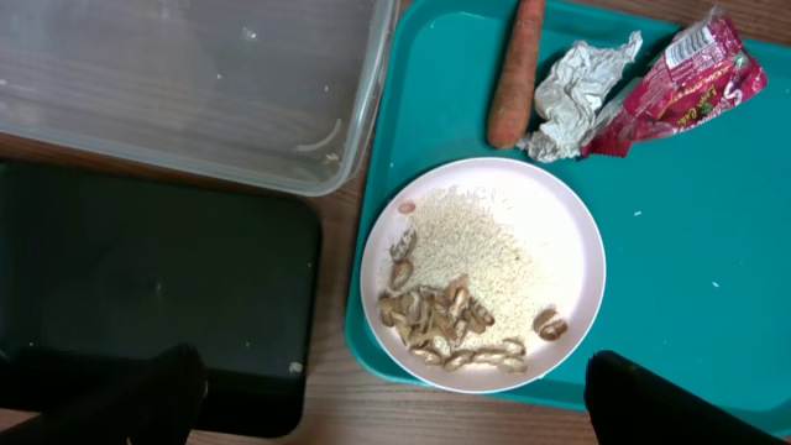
Question: To pass between the glossy red wrapper and the carrot without going around either, which side of the glossy red wrapper should the fingers skim past, left or right?
Answer: left

Question: Suppose a robot drags the glossy red wrapper a little to the left. Relative to the image, is that toward the centre or away from the centre?
Answer: toward the centre

Question: If the right side of the image is trimmed away right up to the gripper, is the carrot removed?
Answer: yes

